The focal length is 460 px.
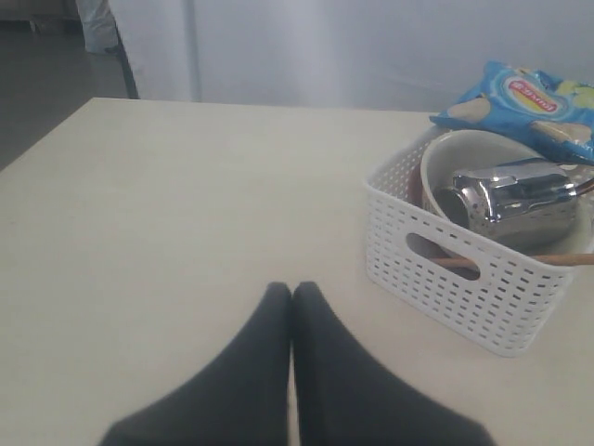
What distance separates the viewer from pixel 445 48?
34.80 inches

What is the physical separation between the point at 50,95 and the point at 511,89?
7.664ft

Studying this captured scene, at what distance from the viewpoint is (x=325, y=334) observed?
3.44 inches

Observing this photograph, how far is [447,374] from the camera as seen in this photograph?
0.317 meters

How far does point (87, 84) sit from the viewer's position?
7.820 ft

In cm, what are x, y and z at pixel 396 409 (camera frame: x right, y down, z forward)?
(1.3, 2.7, 6.1)

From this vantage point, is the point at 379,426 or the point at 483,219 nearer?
the point at 379,426

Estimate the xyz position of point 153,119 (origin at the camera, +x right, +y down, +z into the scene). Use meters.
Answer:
(-0.218, -0.127, 0.702)

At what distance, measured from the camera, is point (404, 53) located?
89.1cm

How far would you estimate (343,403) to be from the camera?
2.46 inches

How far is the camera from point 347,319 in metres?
0.360

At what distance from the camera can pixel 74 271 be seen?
40.7cm

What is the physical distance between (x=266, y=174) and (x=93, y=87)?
6.890 ft

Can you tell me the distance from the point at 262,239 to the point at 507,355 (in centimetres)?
23.3

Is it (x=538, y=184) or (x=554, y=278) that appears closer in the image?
(x=554, y=278)

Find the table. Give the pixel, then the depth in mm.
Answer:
(167,205), 499 mm

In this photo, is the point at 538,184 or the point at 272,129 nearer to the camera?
the point at 538,184
